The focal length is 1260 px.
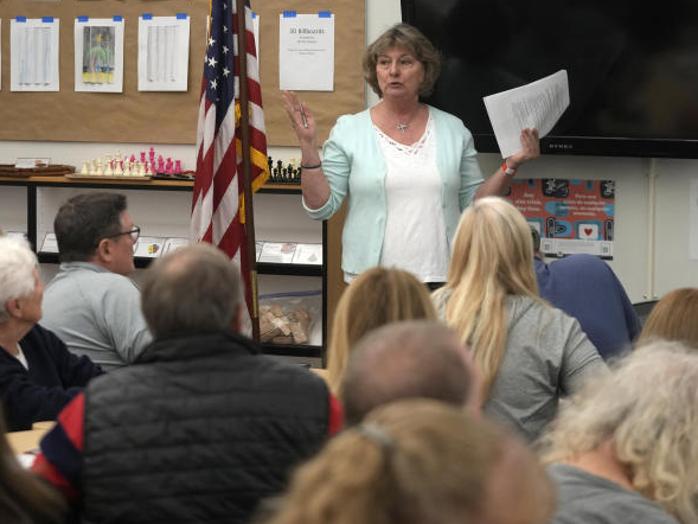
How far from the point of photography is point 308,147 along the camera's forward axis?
17.0ft

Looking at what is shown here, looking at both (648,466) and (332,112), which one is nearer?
(648,466)

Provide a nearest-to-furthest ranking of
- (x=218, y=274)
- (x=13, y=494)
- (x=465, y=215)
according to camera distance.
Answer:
1. (x=13, y=494)
2. (x=218, y=274)
3. (x=465, y=215)

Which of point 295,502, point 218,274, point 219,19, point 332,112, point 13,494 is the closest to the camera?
point 295,502

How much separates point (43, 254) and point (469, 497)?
18.6 feet

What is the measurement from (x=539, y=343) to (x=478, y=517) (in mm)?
1993

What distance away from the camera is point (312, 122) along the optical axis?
5.16m

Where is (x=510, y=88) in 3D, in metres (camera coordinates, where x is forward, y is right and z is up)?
(5.87, 0.75, 0.81)

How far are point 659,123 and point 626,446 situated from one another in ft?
12.3

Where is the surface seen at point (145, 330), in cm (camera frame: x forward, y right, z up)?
(396, -64, -21)

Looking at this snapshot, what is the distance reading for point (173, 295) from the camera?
8.18 feet

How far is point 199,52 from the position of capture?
6606 mm

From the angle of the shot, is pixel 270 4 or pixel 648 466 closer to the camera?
pixel 648 466

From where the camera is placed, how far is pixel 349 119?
5.53 metres

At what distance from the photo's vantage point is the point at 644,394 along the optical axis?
221 centimetres

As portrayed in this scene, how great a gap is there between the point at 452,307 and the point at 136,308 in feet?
3.83

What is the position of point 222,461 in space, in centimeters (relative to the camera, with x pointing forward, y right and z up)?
(229, -23, -36)

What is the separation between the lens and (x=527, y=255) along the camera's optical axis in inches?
133

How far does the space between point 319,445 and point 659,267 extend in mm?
3934

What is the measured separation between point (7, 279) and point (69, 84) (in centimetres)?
361

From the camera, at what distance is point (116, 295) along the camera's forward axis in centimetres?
399

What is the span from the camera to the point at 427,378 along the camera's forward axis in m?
2.03

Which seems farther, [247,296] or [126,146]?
[126,146]
